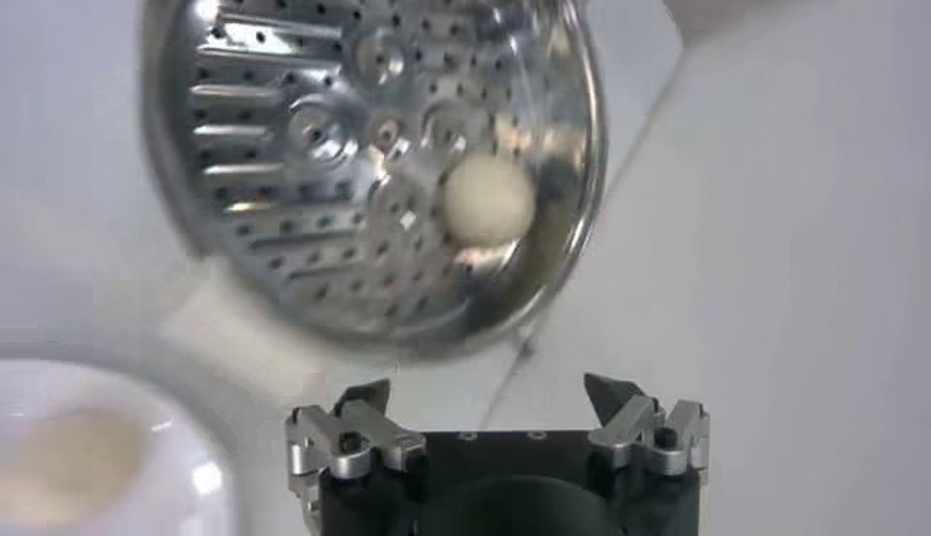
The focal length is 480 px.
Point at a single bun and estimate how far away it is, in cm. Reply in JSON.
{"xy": [488, 200], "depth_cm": 35.0}
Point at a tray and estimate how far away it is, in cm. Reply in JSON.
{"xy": [364, 147], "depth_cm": 33.5}
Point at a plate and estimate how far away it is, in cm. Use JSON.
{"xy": [86, 453], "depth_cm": 36.7}
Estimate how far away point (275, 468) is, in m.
0.452
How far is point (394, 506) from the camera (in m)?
0.134
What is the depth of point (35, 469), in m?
0.353
